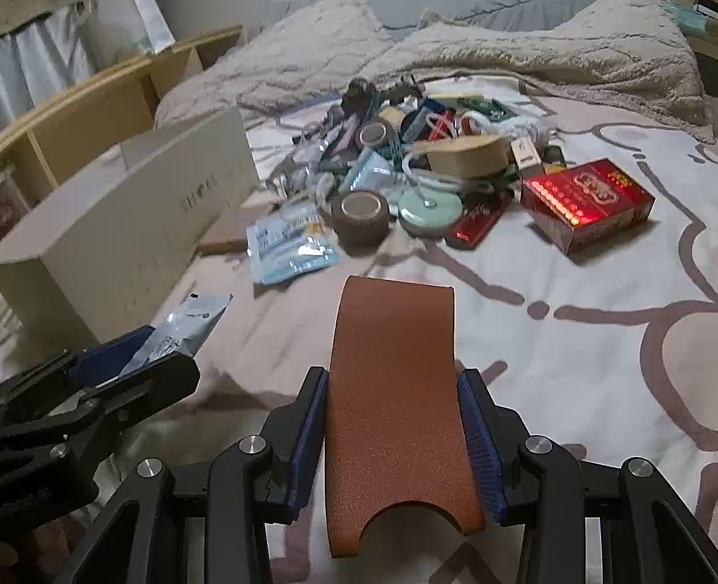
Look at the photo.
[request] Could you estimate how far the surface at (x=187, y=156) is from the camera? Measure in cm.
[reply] 30.9 cm
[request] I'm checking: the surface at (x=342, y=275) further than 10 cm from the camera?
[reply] yes
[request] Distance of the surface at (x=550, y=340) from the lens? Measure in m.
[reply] 0.153 m
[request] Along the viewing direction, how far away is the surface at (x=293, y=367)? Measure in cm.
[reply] 19.0 cm
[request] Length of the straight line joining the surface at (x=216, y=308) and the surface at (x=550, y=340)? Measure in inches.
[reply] 6.1 in
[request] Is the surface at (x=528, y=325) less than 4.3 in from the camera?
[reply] no
